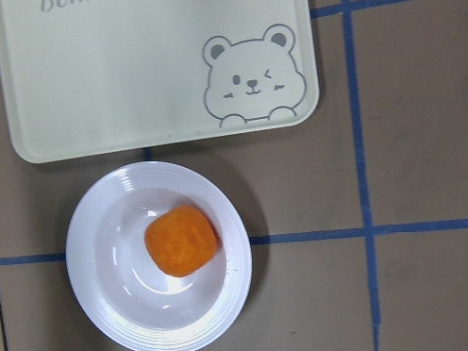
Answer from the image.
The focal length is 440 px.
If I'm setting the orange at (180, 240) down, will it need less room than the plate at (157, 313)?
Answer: yes
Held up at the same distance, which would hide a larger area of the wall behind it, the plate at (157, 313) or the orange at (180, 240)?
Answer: the plate
